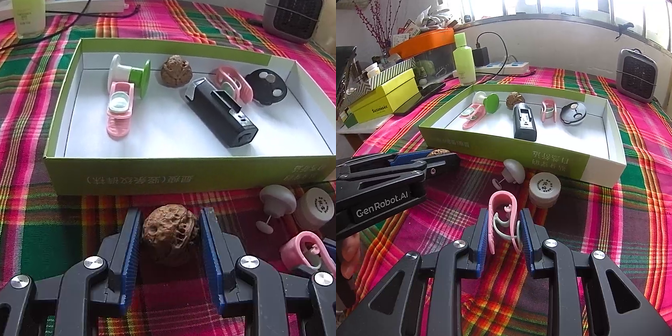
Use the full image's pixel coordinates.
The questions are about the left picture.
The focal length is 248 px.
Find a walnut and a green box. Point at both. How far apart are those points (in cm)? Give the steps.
Walnut: at (170, 233), depth: about 10.4 cm
Green box: at (190, 179), depth: about 14.3 cm
Gap in the image plane: about 2.3 cm
Depth gap = 14.3 - 10.4 = 3.9 cm
Total distance = sqrt(gap in the image plane^2 + depth gap^2) = sqrt(2.3^2 + 3.9^2) = 4.5 cm
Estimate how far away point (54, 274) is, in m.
0.111
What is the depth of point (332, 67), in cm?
38.8
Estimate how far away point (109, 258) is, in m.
0.083
